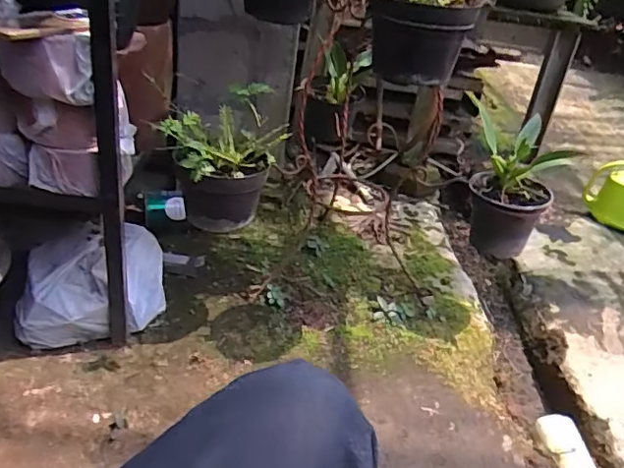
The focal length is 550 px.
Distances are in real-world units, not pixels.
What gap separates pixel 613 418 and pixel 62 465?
0.988 meters

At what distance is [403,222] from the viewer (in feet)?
5.292

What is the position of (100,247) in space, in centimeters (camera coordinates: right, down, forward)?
(-39.8, 2.5, 103.9)

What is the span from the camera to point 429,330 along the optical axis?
1.219 metres

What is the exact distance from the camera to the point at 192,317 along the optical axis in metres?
1.140

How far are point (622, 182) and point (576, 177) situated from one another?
0.994 feet

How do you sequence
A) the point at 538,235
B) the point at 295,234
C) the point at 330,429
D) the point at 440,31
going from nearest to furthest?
the point at 330,429, the point at 440,31, the point at 295,234, the point at 538,235

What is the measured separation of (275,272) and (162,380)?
394 millimetres

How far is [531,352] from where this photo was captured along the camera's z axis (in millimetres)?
1276

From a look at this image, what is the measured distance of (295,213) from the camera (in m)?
1.560

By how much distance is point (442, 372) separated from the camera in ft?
3.679

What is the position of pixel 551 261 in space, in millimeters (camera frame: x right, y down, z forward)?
(668, 75, 1537)

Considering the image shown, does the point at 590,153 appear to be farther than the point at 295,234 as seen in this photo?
Yes

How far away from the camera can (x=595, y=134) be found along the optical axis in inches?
101.39

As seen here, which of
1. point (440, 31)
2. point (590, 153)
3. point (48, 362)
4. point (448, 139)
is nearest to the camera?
point (440, 31)

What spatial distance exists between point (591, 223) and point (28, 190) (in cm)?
162.2

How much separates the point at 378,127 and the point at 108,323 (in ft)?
3.862

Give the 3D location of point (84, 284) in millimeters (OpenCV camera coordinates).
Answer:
(-419, 93, 1014)

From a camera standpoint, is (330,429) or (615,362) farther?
(615,362)

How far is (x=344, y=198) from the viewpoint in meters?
1.705

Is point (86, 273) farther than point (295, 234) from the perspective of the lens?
No

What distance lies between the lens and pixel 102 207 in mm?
893

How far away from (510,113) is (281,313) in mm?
1855
